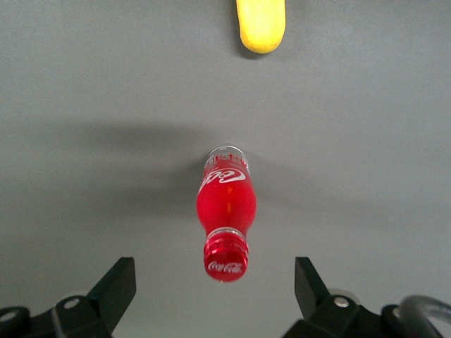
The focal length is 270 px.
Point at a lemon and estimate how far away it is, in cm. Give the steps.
Position in the image: (261, 24)
Endpoints: (239, 27), (285, 27)
Size in the image = 285 - 239 = 46 px
True size ≈ 4.1 cm
Depth = focal length * true size / size in the image = 270 * 4.1 / 46 = 24.1 cm
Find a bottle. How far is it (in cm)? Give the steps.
Position in the image: (227, 204)
Endpoints: (197, 214), (255, 214)
Size in the image = 255 - 197 = 58 px
True size ≈ 4.4 cm
Depth = focal length * true size / size in the image = 270 * 4.4 / 58 = 20.5 cm
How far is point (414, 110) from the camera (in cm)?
31.1
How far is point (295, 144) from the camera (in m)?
0.320
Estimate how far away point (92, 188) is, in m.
0.331
